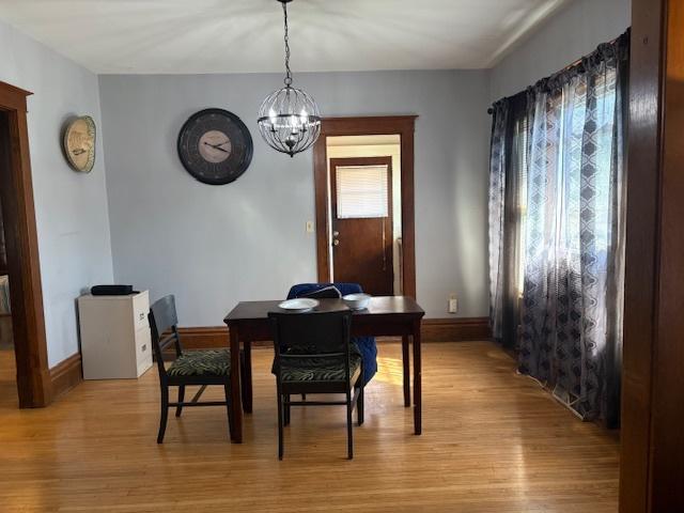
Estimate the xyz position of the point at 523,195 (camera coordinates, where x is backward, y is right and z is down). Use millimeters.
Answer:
(-3846, 1363, -462)

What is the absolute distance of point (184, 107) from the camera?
4508mm

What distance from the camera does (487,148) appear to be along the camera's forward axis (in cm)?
465

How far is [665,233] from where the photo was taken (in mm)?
1430

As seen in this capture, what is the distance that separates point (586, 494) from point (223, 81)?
4.03 meters

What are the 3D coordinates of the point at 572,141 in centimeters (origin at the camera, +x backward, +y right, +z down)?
(-303, 137, -68)

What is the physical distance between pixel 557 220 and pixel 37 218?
3.46 meters

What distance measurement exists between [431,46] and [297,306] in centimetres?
229

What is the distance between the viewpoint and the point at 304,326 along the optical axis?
252 cm

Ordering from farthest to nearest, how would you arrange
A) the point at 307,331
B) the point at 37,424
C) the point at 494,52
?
the point at 494,52
the point at 37,424
the point at 307,331

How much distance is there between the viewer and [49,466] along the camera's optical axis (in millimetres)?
2689

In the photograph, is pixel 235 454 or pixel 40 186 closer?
pixel 235 454

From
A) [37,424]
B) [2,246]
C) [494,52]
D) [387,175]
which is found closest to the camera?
[37,424]

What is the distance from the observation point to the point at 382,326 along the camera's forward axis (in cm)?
290

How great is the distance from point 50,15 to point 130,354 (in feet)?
7.94

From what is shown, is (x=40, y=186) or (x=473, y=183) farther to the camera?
(x=473, y=183)

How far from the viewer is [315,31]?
3479 mm

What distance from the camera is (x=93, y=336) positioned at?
158 inches

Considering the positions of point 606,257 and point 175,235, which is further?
point 175,235

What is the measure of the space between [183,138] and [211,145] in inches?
9.8

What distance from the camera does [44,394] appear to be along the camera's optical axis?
3482mm

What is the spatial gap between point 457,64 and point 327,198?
5.31 feet

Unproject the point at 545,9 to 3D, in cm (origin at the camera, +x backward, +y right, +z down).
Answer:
(-319, 127, -154)
